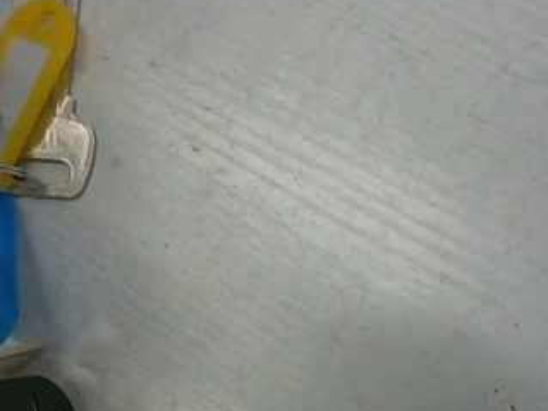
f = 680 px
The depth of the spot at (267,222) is 0.147 meters.
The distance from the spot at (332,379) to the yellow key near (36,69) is 0.096 meters.
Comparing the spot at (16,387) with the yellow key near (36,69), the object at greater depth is the yellow key near (36,69).
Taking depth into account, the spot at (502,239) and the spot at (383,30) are 0.051 meters apart.
